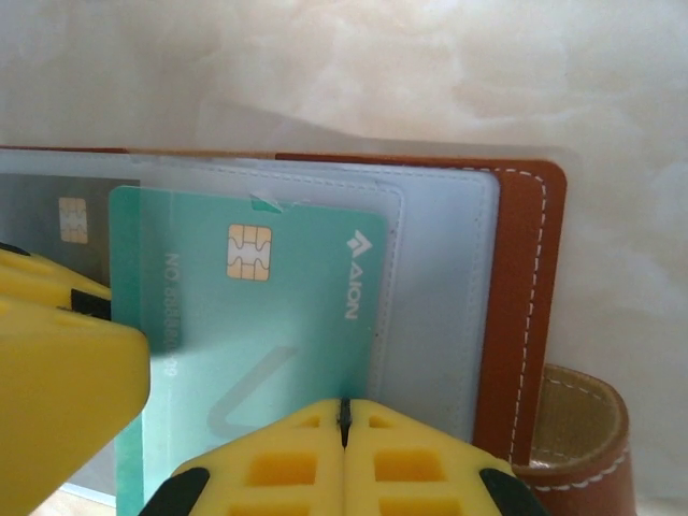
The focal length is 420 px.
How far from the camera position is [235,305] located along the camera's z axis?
0.090 m

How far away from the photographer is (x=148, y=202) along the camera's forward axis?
0.298ft

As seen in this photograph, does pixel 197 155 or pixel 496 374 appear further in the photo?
pixel 197 155

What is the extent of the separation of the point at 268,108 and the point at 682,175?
0.084 metres

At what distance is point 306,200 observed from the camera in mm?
87

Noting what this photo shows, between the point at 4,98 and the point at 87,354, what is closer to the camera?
the point at 87,354

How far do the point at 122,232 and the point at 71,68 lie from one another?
0.187 ft

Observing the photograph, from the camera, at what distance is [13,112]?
4.83 inches

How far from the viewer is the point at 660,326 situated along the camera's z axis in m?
0.080

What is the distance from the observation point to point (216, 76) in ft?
0.330

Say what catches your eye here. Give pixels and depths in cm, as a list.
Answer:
- teal card (280, 312): 8.9 cm
- holder (527, 269): 8.1 cm

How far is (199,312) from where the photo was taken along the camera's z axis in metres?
0.092

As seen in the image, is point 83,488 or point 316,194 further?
point 83,488

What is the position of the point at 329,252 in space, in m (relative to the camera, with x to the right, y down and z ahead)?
(-0.003, -0.002, 0.086)

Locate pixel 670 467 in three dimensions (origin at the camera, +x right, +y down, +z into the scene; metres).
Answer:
(0.064, 0.040, 0.083)

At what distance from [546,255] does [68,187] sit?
11.0 centimetres

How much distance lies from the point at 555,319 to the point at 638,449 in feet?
0.101

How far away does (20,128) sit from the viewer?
4.83 inches
